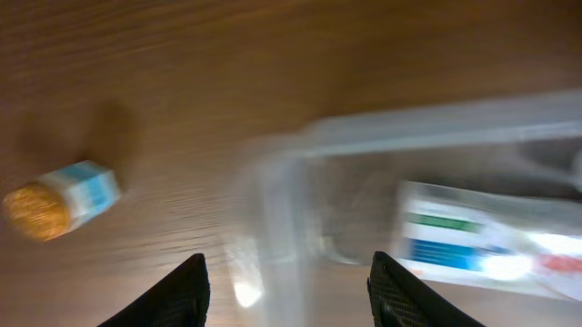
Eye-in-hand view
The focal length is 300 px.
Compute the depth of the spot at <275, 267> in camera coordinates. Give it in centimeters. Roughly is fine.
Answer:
about 23 centimeters
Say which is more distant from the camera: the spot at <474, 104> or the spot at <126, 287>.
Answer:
the spot at <126, 287>
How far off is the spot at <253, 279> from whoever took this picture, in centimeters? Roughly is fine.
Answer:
about 24 centimeters
